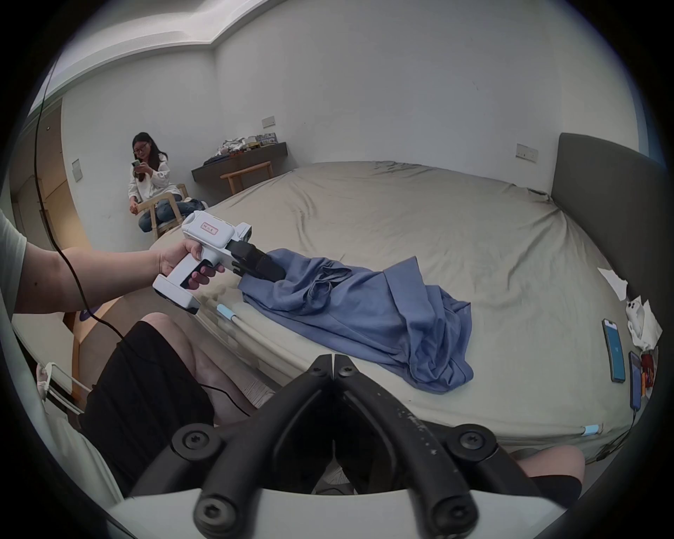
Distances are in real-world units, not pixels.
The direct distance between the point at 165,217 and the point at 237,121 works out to 54.1 in.
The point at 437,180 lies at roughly 35.8 in from the camera.
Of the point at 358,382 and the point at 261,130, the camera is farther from the point at 261,130.
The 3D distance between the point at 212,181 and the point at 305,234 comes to 66.5 in.
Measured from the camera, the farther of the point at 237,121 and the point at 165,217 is the point at 237,121.
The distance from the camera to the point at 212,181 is 61.2 in.
